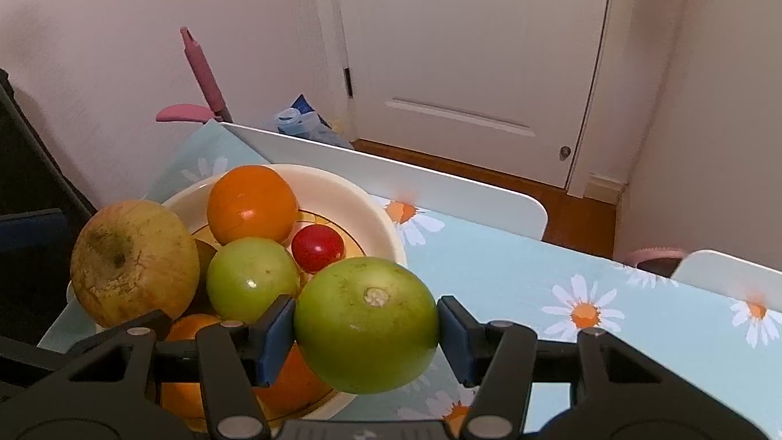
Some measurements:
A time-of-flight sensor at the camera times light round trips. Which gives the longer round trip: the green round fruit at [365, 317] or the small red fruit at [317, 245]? the small red fruit
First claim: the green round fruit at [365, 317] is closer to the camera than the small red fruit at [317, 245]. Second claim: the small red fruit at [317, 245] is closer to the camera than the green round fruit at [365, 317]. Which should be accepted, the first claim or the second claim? the first claim
